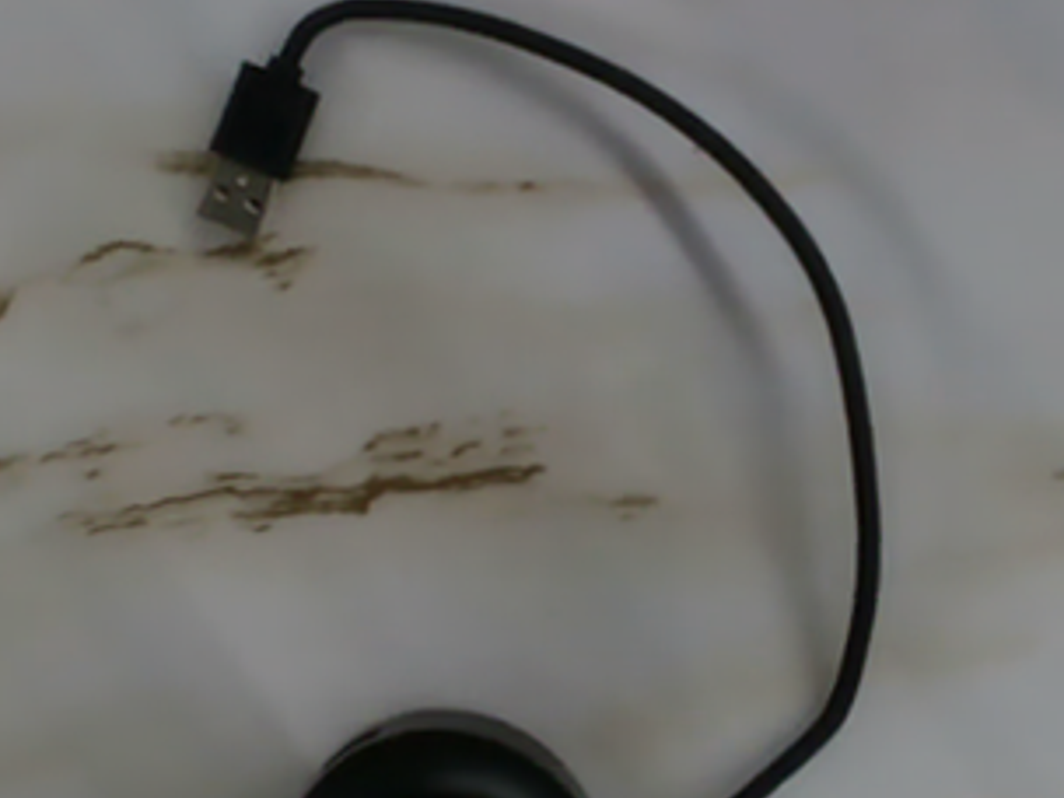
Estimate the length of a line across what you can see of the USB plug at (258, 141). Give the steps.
True span: about 3.2 cm
Edge pixels: (225, 227), (288, 64)
Span in the image = sqrt((288 - 225)^2 + (227 - 64)^2) = 175 px
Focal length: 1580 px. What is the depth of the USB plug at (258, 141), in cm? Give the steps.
Distance from the camera = focal length * true span / span in the image = 1580 * 3.2 / 175 = 28.9 cm
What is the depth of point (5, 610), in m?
0.30
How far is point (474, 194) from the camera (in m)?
0.29
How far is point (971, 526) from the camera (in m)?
0.29
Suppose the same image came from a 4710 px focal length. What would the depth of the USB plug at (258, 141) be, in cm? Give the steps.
Distance from the camera = focal length * true span / span in the image = 4710 * 3.2 / 175 = 86.1 cm
